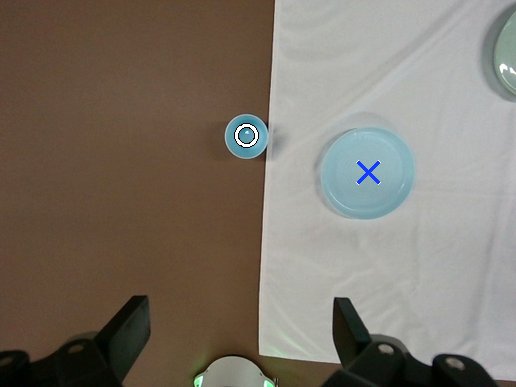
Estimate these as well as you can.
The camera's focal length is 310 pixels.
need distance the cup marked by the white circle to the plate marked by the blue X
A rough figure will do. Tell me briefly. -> Just about 253 millimeters.
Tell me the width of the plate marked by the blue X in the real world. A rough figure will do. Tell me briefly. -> I'd say 187 millimeters.
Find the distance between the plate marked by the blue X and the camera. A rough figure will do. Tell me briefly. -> Estimated at 625 millimeters.
